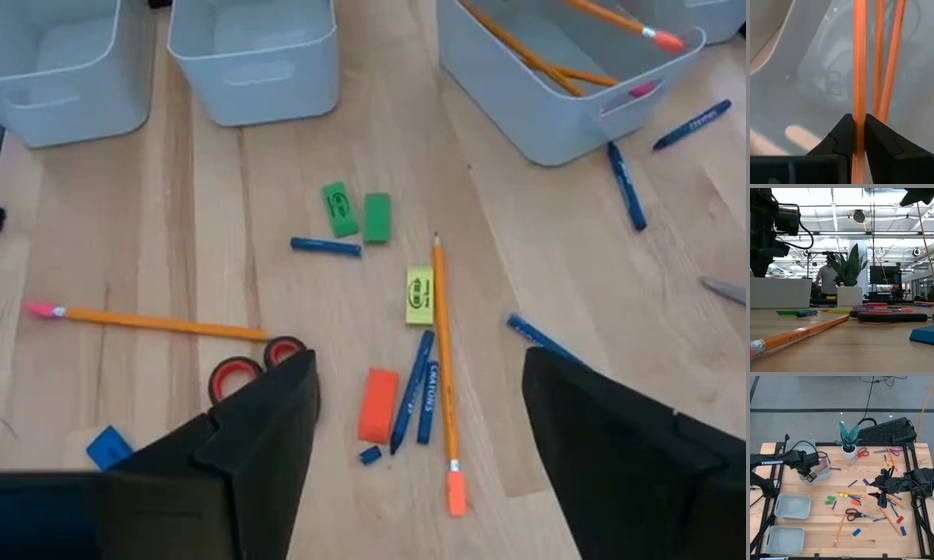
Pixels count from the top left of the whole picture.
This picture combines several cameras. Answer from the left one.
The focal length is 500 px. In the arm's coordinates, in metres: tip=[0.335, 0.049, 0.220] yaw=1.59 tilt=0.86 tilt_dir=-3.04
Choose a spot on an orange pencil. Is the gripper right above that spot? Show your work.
Orange pencil: at (444, 374)
Going straight down, the gripper lands at: (423, 490)
Error right in the image ≈ 0.018 m
Error up in the image ≈ 0.073 m
Image right, in the arm's axes = (cos(yaw), sin(yaw)) = (cos(1.59), sin(1.59)) = (-0.019, 1.000)
Image up, in the arm's axes = (-sin(yaw), cos(yaw)) = (-1.000, -0.019)
Move = error right · image right + error up · image up = 0.018 · (-0.019, 1.000) + 0.073 · (-1.000, -0.019) = (-0.073, 0.017) m
Goal = tip + move = (0.335, 0.049) + (-0.073, 0.017) = (0.262, 0.066) m
Distance to move = √((-0.073)² + 0.017²) = 0.075 m
Lined up (within 0.02 m)? 0.075 ≥ 0.02, so no
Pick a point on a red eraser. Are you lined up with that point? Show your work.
Red eraser: at (380, 403)
Going straight down, the gripper lands at: (423, 490)
Error right in the image ≈ -0.026 m
Error up in the image ≈ 0.054 m
Image right, in the arm's axes = (cos(yaw), sin(yaw)) = (cos(1.59), sin(1.59)) = (-0.019, 1.000)
Image up, in the arm's axes = (-sin(yaw), cos(yaw)) = (-1.000, -0.019)
Move = error right · image right + error up · image up = -0.026 · (-0.019, 1.000) + 0.054 · (-1.000, -0.019) = (-0.054, -0.027) m
Goal = tip + move = (0.335, 0.049) + (-0.054, -0.027) = (0.281, 0.022) m
Distance to move = √((-0.054)² + (-0.027)²) = 0.060 m
Lined up (within 0.02 m)? 0.060 ≥ 0.02, so no
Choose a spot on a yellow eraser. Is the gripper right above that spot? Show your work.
Yellow eraser: at (418, 296)
Going straight down, the gripper lands at: (423, 490)
Error right in the image ≈ 0.004 m
Error up in the image ≈ 0.132 m
Image right, in the arm's axes = (cos(yaw), sin(yaw)) = (cos(1.59), sin(1.59)) = (-0.019, 1.000)
Image up, in the arm's axes = (-sin(yaw), cos(yaw)) = (-1.000, -0.019)
Move = error right · image right + error up · image up = 0.004 · (-0.019, 1.000) + 0.132 · (-1.000, -0.019) = (-0.132, 0.001) m
Goal = tip + move = (0.335, 0.049) + (-0.132, 0.001) = (0.203, 0.050) m
Distance to move = √((-0.132)² + 0.001²) = 0.132 m
Lined up (within 0.02 m)? 0.132 ≥ 0.02, so no
